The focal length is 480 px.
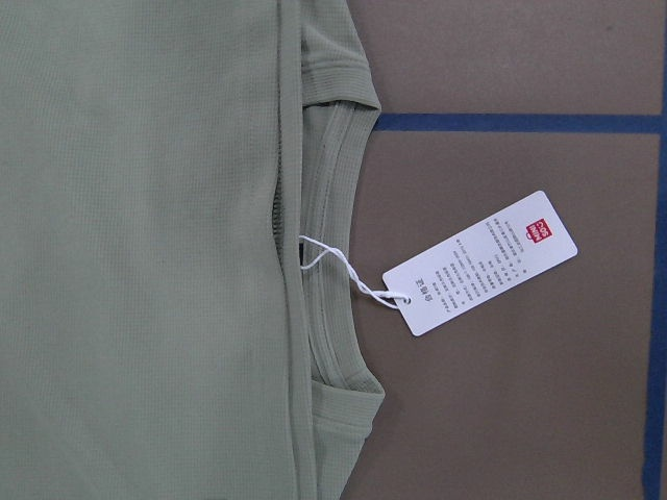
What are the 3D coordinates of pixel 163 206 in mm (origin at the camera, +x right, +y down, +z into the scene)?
(-100, -24, 281)

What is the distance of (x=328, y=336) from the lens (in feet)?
0.90

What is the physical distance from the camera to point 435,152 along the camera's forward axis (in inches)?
10.61

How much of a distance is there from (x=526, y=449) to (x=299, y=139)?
8.36 inches

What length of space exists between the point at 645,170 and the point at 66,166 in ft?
1.08

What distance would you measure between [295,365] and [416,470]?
9.0 cm

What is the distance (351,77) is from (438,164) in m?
0.07

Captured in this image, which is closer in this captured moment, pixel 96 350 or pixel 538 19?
pixel 538 19

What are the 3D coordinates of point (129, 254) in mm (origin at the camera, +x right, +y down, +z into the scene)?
(-120, 4, 282)

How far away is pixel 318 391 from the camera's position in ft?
0.89

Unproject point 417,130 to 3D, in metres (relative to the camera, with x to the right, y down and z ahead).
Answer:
(0.046, -0.066, 0.271)

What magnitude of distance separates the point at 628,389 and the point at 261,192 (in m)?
0.23

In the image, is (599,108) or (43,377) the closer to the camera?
(599,108)

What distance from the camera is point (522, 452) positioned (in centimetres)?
26.5

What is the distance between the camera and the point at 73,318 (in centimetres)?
28.7

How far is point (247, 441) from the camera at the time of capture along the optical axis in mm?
276

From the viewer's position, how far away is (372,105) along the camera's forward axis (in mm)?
265

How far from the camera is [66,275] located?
28.7 centimetres

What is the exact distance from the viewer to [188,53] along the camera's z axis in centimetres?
28.1

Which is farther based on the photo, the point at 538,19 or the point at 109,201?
the point at 109,201

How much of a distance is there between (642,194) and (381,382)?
175 mm
